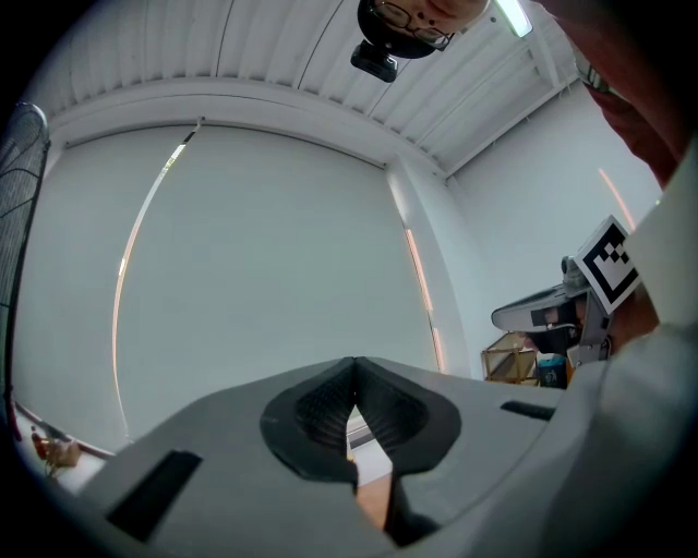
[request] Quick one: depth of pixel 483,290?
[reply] 54.1 in.
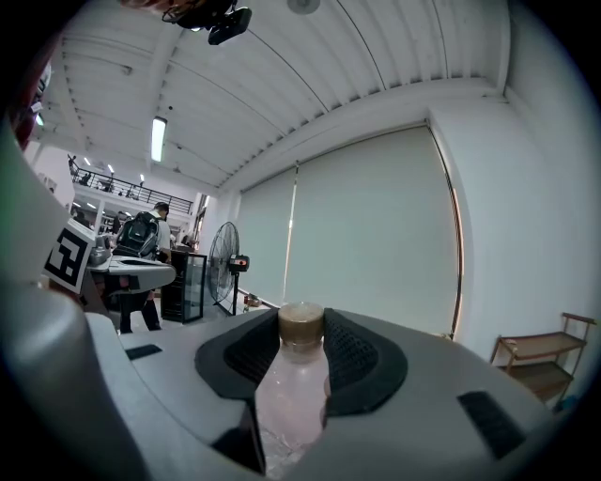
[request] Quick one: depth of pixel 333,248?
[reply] 56.7 in.
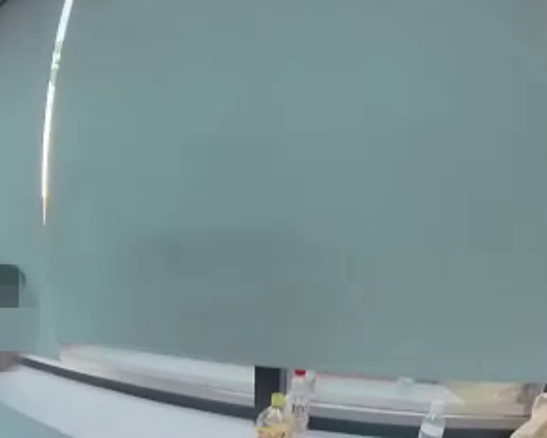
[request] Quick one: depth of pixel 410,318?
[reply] 24.8 in.
